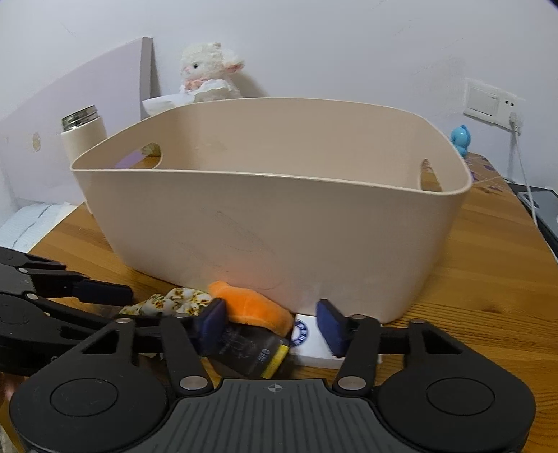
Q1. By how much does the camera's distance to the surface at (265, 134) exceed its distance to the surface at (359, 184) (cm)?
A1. Roughly 19.6 centimeters.

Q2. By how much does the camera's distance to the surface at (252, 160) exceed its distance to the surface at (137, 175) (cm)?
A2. Roughly 19.0 centimeters.

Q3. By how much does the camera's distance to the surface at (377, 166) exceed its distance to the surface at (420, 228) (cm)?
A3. Roughly 16.5 centimeters.

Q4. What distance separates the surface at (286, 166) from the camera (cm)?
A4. About 31.0 centimeters from the camera.

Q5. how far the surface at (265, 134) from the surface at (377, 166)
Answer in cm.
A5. roughly 13.0 centimeters

